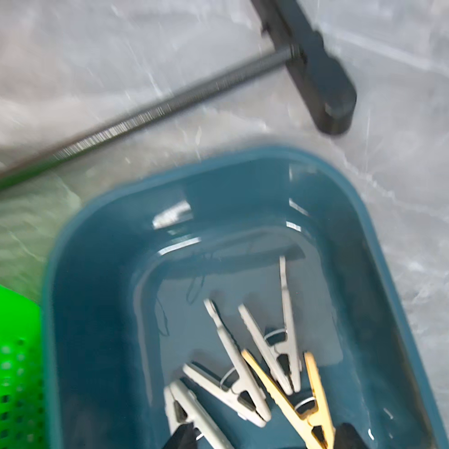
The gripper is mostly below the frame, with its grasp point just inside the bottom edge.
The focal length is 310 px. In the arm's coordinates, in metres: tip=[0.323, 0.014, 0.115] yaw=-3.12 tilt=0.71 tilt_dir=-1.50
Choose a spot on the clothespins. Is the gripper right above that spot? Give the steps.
Clothespins: pixel (263, 378)
Going straight down, the gripper lands at: (273, 396)
Gap right in the picture: about -0.006 m
Gap up in the picture: about 0.009 m
Picture right, in the arm's axes = (cos(yaw), sin(yaw)) = (cos(-3.12), sin(-3.12)) = (-1.000, -0.022)
Picture up, in the arm's axes = (-sin(yaw), cos(yaw)) = (0.022, -1.000)
Move = gap right * picture right + gap up * picture up = -0.006 * (-1.000, -0.022) + 0.009 * (0.022, -1.000) = (0.006, -0.009) m
New position = tip + move = (0.323, 0.014) + (0.006, -0.009) = (0.329, 0.005) m
Length of the move = sqrt(0.006^2 + (-0.009)^2) = 0.011 m
Lined up (within 0.02 m)? 0.011 < 0.02, so yes
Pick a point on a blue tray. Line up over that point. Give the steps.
Blue tray: pixel (102, 283)
Going straight down, the gripper lands at: (273, 396)
Gap right in the picture: about -0.102 m
Gap up in the picture: about 0.060 m
Picture right, in the arm's axes = (cos(yaw), sin(yaw)) = (cos(-3.12), sin(-3.12)) = (-1.000, -0.022)
Picture up, in the arm's axes = (-sin(yaw), cos(yaw)) = (0.022, -1.000)
Move = gap right * picture right + gap up * picture up = -0.102 * (-1.000, -0.022) + 0.060 * (0.022, -1.000) = (0.103, -0.058) m
New position = tip + move = (0.323, 0.014) + (0.103, -0.058) = (0.426, -0.044) m
Length of the move = sqrt(0.103^2 + (-0.058)^2) = 0.118 m
Lined up before the move (within 0.02 m)? 0.118 >= 0.02, so no
